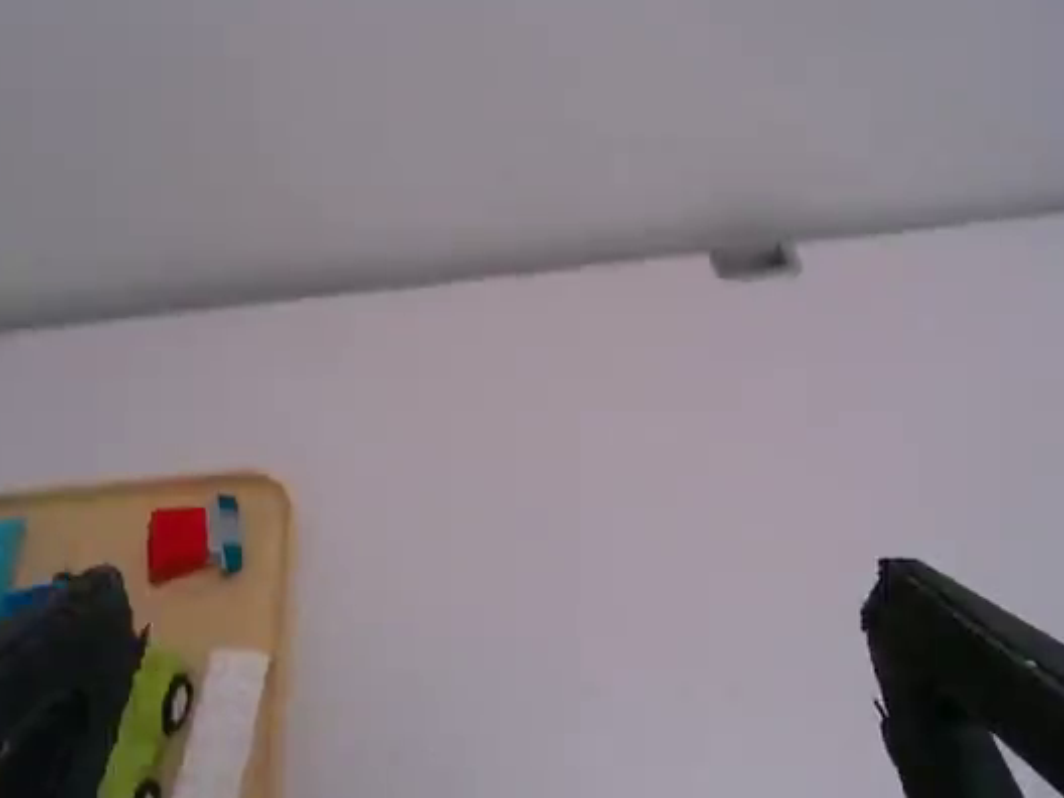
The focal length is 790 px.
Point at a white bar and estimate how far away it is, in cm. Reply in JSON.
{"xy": [224, 722], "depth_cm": 39.5}
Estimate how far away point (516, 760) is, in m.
0.391
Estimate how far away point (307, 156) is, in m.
0.527
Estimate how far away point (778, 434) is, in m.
0.510
